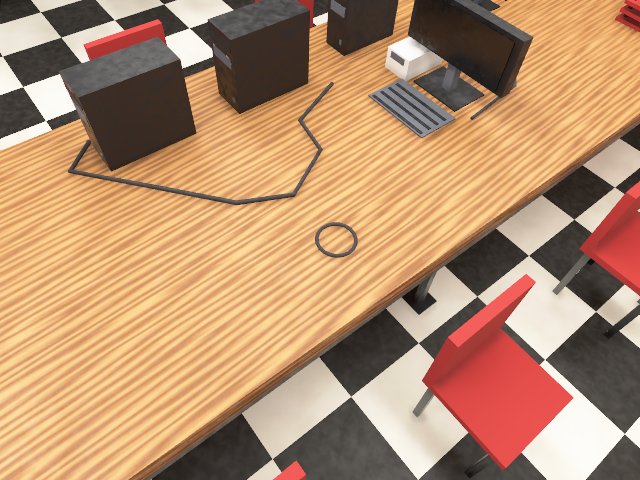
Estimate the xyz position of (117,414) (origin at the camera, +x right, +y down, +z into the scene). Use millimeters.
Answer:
(-725, 624, 1739)

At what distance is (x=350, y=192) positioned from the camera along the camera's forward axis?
2399mm

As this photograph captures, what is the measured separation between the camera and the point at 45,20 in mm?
4456

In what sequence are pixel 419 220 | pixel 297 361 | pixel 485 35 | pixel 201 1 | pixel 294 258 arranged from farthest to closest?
pixel 201 1 > pixel 485 35 > pixel 419 220 > pixel 294 258 > pixel 297 361

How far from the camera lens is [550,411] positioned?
206.0 centimetres

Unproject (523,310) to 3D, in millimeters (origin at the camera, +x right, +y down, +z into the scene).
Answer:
(1212, 420, 2894)

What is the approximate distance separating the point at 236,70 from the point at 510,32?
4.491 feet

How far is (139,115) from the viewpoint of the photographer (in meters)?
2.299

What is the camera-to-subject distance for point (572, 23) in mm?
3398

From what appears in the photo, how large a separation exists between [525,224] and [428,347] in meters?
1.186

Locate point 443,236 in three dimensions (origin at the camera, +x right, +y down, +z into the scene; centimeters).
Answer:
(57.5, -1.6, 226.3)

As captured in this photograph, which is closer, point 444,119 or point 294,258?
point 294,258

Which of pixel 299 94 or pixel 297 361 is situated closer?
pixel 297 361

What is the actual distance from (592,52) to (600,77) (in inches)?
10.69

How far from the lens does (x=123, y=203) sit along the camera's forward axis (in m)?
2.301

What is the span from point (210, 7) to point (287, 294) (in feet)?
12.269

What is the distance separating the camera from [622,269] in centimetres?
250.2

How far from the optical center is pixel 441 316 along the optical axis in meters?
2.848

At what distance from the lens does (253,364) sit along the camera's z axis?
1867mm

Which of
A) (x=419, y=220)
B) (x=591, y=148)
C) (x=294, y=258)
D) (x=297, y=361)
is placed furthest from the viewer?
(x=591, y=148)

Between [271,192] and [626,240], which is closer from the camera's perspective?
[271,192]

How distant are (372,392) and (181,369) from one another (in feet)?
3.699

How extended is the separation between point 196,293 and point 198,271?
0.109 meters
